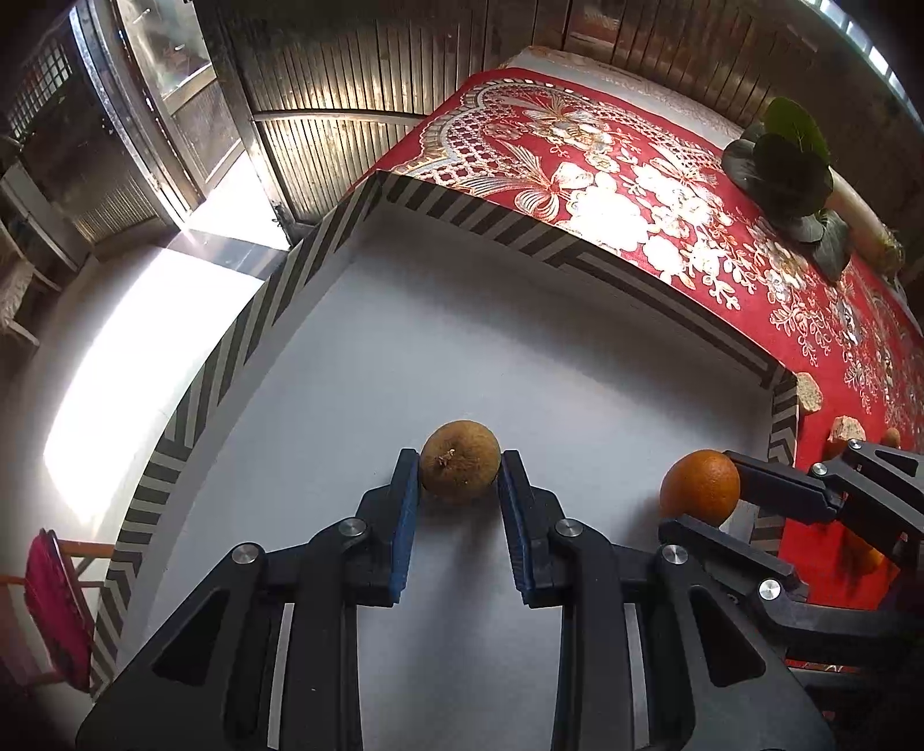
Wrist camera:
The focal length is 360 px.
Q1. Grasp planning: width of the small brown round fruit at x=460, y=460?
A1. I'd say 25 mm.

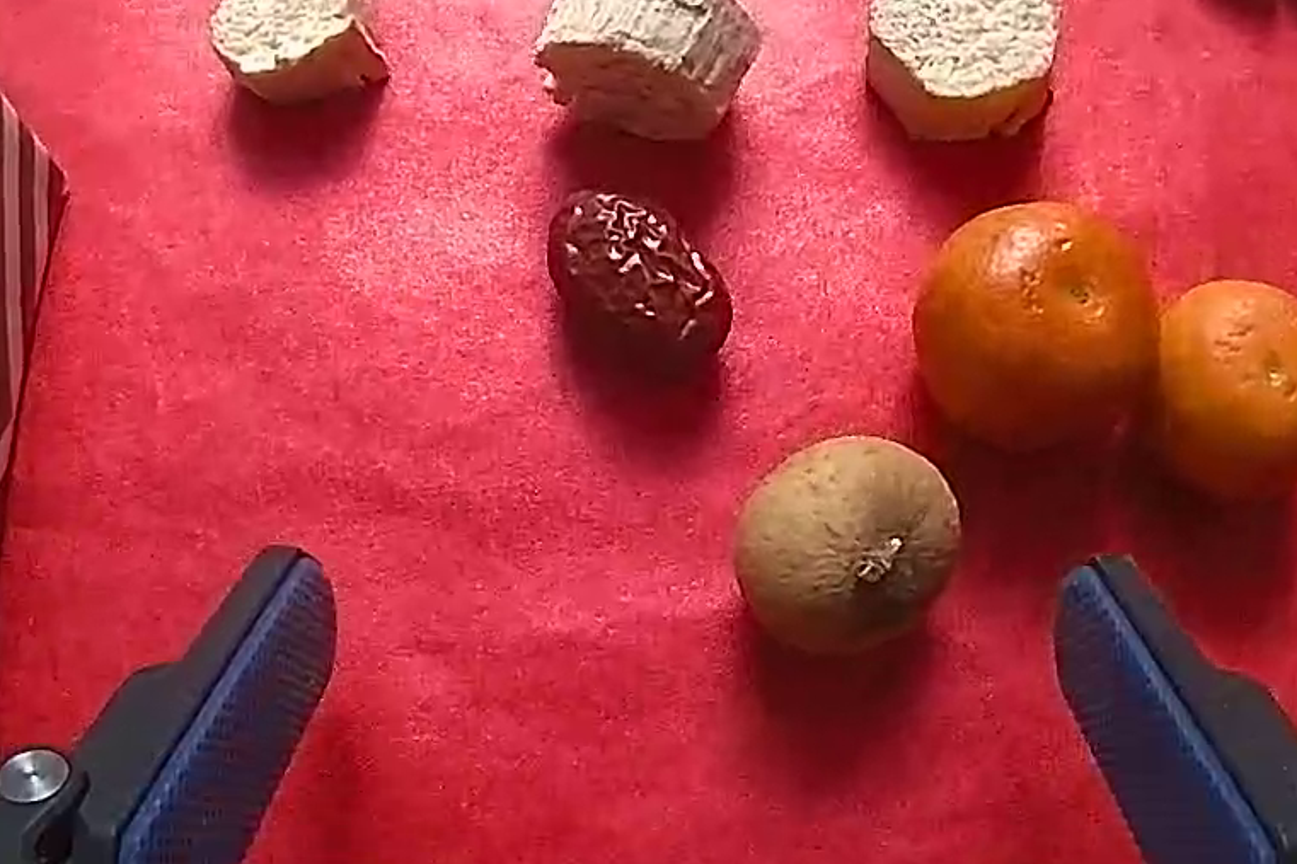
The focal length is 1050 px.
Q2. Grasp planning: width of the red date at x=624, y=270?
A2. I'd say 18 mm.

